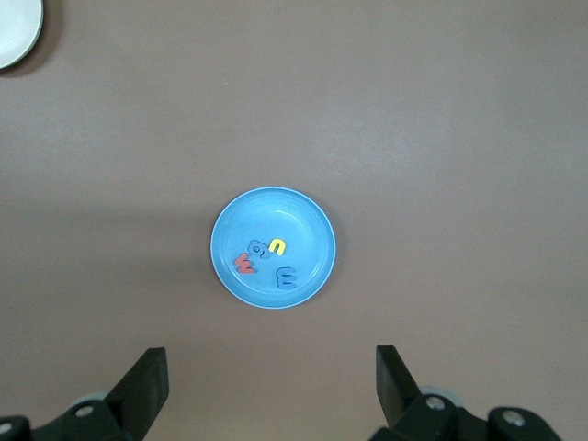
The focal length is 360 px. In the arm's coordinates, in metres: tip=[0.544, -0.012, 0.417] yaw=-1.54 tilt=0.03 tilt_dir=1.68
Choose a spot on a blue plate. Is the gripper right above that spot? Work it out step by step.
Blue plate: pixel (272, 243)
Spot straight below the gripper: (293, 228)
Gap right in the image ~ -0.035 m
Gap up in the image ~ -0.024 m
Image right, in the arm's axes = (cos(yaw), sin(yaw)) = (cos(-1.54), sin(-1.54)) = (0.031, -1.000)
Image up, in the arm's axes = (-sin(yaw), cos(yaw)) = (1.000, 0.031)
Move = gap right * image right + gap up * image up = -0.035 * (0.031, -1.000) + (-0.024) * (1.000, 0.031) = (-0.025, 0.034) m
New position = tip + move = (0.544, -0.012) + (-0.025, 0.034) = (0.519, 0.022) m
Length of the move = sqrt((-0.025)**2 + 0.034**2) = 0.042 m
Lined up (within 0.02 m)? 0.042 >= 0.02, so no
